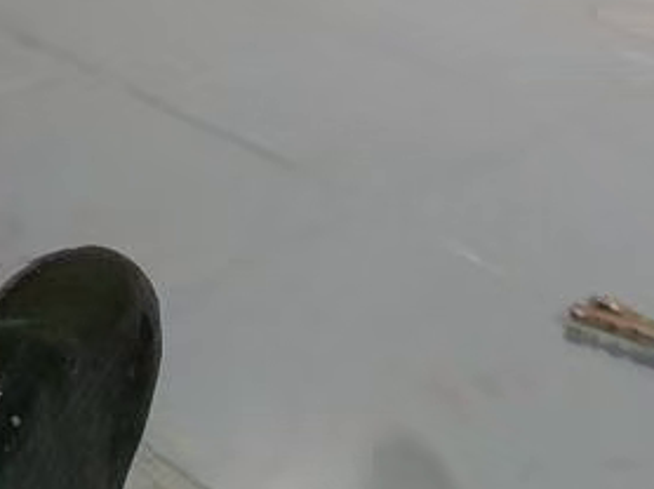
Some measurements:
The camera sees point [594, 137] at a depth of 35 centimeters.
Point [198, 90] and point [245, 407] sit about 16 centimeters from each other.
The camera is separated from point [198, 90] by 33 centimeters.
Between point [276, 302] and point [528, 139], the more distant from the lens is point [528, 139].
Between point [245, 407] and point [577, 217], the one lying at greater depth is point [577, 217].
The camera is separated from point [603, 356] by 23 centimeters.
